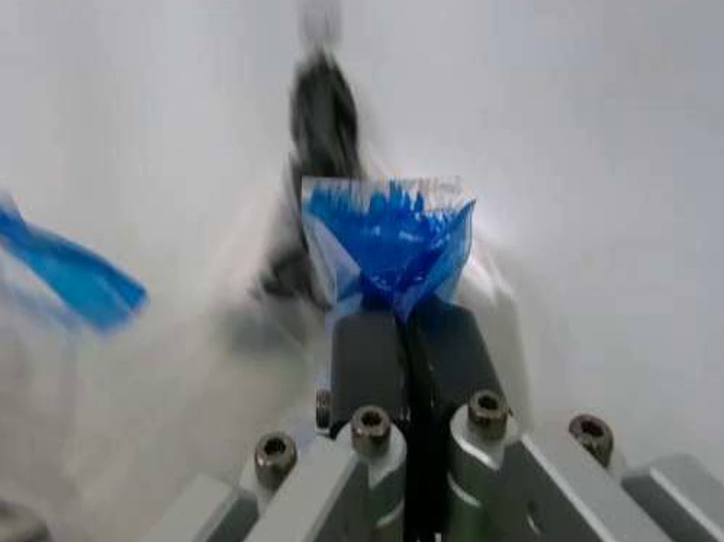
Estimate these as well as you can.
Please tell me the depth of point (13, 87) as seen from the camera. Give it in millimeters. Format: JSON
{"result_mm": 533}

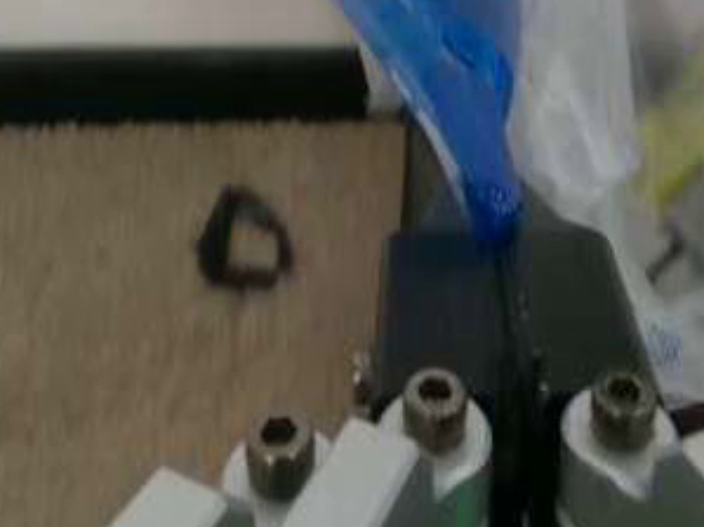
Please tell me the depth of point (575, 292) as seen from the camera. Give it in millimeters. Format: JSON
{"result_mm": 109}

